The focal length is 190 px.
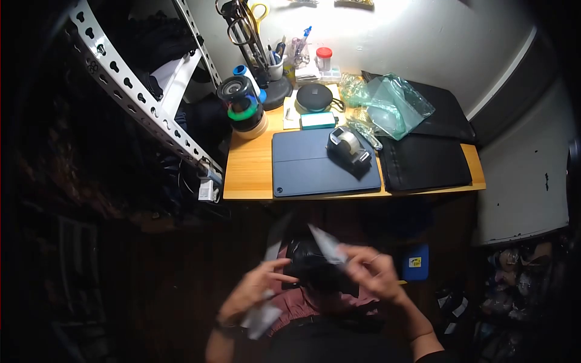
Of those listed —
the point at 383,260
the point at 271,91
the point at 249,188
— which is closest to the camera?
the point at 383,260

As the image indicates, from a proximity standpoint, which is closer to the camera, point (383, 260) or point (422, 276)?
point (383, 260)

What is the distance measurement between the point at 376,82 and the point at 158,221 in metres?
1.160

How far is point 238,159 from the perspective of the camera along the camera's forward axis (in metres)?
0.440

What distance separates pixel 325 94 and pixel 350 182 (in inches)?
9.24

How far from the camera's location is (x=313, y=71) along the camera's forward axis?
1.485ft

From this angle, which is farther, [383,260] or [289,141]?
[289,141]

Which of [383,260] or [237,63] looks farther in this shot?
[237,63]

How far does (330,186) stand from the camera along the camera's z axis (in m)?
0.392

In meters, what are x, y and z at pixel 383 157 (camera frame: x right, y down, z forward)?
(0.205, -0.062, 0.408)

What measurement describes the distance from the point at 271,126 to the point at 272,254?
0.344 metres

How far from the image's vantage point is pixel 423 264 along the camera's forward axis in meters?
0.519

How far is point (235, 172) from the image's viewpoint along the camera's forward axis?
1.406 ft

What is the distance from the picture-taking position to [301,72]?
17.54 inches

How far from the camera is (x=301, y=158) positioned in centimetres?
41.9

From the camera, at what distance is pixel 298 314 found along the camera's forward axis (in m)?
0.366

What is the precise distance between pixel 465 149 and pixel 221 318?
0.756 metres

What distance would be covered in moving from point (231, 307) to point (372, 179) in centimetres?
38.0

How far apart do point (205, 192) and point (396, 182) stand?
449 mm

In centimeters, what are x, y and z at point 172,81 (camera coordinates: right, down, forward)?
(-23.7, -19.3, 25.1)

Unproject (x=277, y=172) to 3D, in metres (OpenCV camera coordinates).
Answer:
(-0.045, -0.024, 0.415)

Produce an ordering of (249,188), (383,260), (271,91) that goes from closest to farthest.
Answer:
(383,260) < (249,188) < (271,91)

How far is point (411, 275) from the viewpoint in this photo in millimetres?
539
